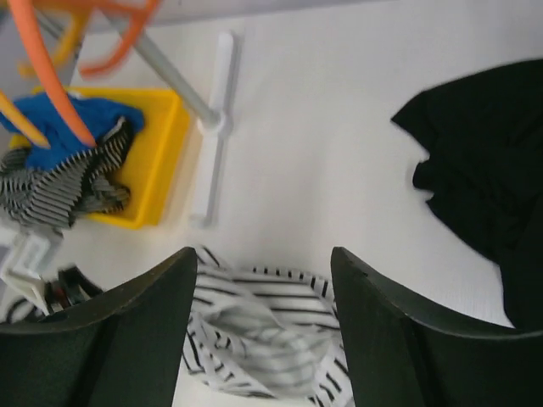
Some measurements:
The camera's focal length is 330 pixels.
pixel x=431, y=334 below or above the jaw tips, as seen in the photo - Below.
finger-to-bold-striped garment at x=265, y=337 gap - 323 mm.
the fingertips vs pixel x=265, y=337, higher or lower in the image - Higher.
